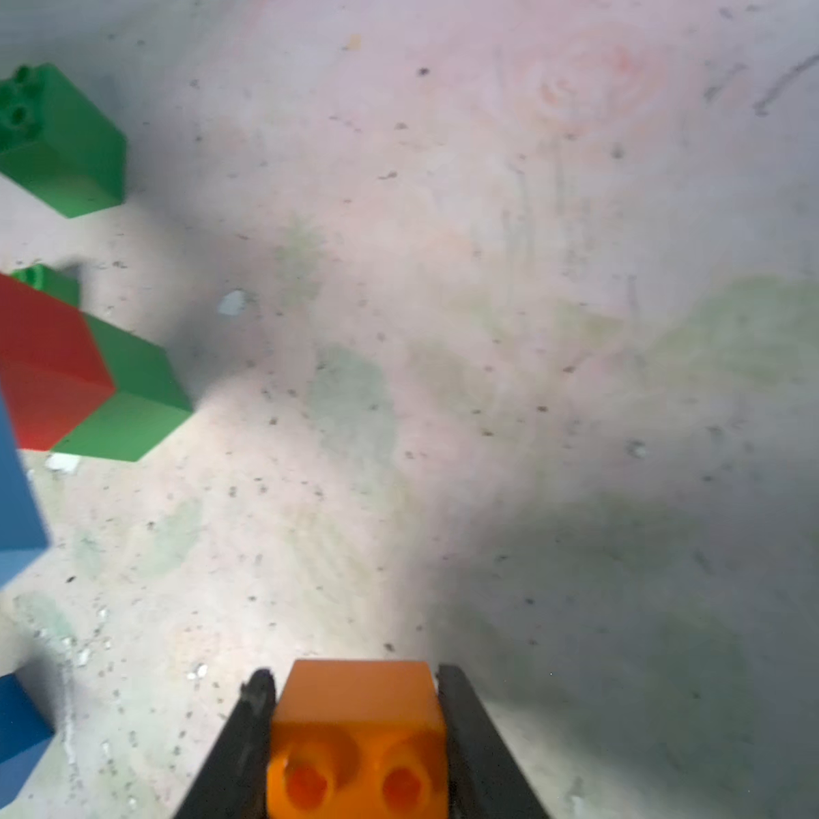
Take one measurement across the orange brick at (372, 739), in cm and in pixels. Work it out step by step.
True size ≈ 2.8 cm
Opposite edges: (271, 739), (445, 739)
Size in the image = 445 - 271 = 174 px
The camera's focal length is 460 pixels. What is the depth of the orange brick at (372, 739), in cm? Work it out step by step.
Distance from the camera = focal length * true size / size in the image = 460 * 2.8 / 174 = 7.4 cm
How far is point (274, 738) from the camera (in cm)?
7.3
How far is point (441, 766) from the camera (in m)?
0.074
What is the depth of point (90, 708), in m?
0.174
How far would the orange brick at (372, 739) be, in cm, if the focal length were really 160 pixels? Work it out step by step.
Distance from the camera = focal length * true size / size in the image = 160 * 2.8 / 174 = 2.6 cm
